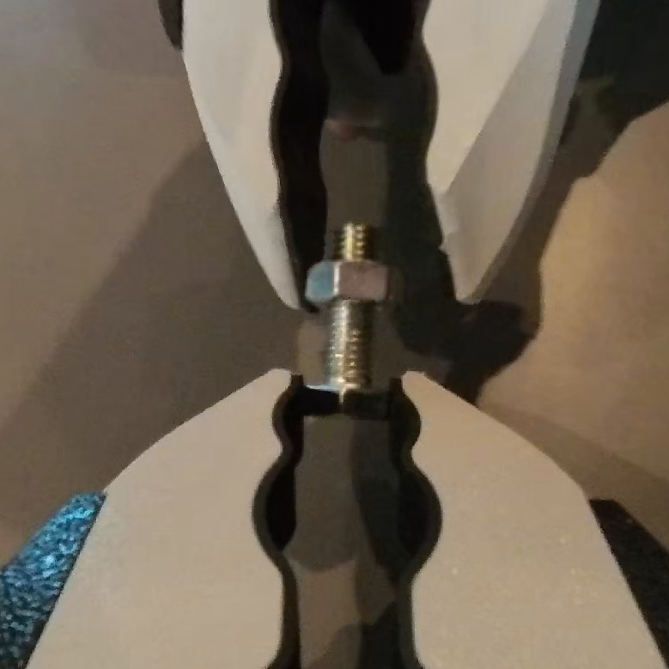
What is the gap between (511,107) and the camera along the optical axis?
11.5cm

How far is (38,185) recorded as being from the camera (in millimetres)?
210

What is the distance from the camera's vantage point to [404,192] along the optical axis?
0.642 ft

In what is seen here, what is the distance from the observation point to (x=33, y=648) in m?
0.070

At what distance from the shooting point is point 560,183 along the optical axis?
0.192 m

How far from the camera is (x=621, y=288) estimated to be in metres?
0.174

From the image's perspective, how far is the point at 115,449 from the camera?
6.53 inches

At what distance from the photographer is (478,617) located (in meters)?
0.073

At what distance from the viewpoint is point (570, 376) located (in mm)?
163
